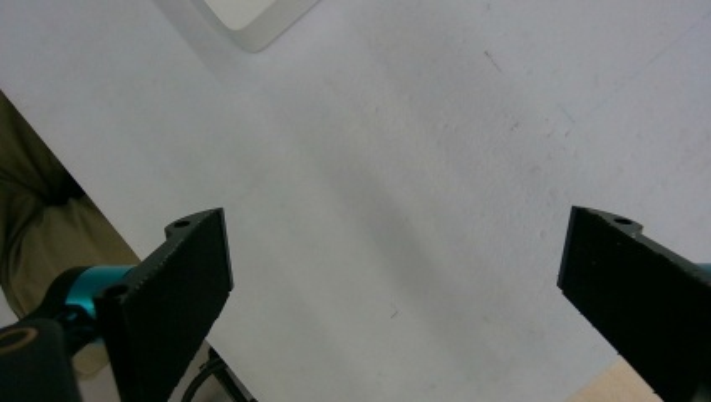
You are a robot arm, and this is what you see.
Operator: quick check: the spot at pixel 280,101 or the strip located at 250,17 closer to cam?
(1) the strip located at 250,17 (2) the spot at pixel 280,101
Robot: (1) the strip located at 250,17
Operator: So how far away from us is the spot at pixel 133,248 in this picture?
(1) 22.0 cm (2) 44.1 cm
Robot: (1) 22.0 cm
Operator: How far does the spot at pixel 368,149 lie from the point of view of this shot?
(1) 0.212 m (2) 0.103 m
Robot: (1) 0.212 m
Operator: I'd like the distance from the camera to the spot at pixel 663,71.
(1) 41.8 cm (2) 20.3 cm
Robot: (2) 20.3 cm
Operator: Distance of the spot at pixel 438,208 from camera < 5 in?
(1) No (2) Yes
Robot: (1) No
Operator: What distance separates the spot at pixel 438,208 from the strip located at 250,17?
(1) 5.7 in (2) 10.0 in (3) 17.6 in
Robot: (1) 5.7 in
